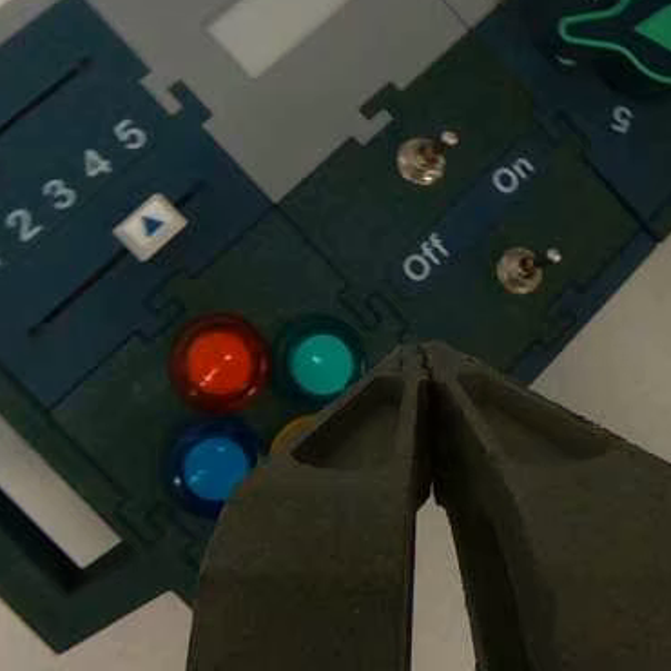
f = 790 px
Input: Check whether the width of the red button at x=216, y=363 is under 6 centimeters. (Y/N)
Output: Y.
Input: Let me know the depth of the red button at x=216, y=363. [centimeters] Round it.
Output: Its depth is about 25 centimeters.
